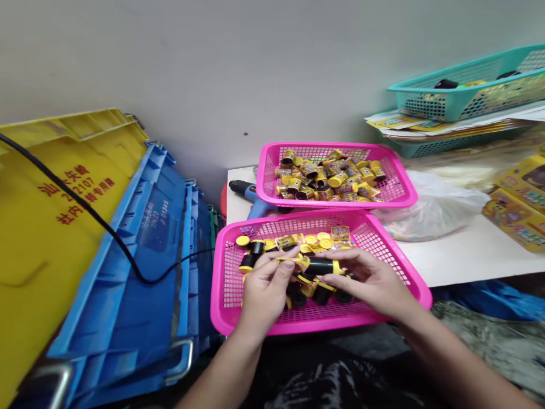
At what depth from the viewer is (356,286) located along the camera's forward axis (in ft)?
0.685

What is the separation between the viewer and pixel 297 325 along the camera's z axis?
282mm

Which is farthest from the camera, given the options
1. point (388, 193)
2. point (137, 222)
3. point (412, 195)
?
point (388, 193)

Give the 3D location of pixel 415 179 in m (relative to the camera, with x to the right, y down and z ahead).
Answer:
(0.350, -0.083, 0.443)

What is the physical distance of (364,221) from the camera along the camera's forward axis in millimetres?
412

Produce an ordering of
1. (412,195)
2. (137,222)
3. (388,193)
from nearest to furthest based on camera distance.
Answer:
1. (137,222)
2. (412,195)
3. (388,193)

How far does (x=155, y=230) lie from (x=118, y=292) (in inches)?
7.60

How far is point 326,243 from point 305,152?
1.109ft

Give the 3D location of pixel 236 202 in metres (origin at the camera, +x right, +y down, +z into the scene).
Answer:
(-0.125, -0.008, 0.626)

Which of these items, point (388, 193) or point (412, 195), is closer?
point (412, 195)

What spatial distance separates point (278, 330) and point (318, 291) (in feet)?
0.361

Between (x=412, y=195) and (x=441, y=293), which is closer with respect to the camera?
(x=412, y=195)

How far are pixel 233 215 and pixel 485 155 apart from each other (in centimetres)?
69.6

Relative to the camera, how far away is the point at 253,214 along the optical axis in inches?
20.56

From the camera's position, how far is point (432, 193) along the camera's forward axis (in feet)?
1.285

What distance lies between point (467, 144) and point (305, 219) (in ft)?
1.651

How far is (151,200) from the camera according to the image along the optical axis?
45.5cm

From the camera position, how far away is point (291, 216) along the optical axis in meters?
0.423

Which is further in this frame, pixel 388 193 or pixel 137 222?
pixel 388 193

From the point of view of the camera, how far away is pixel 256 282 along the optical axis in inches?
8.88

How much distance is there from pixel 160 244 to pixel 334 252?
40.5 cm

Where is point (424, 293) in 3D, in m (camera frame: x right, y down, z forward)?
(0.239, 0.185, 0.283)

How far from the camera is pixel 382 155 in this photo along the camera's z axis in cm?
49.4
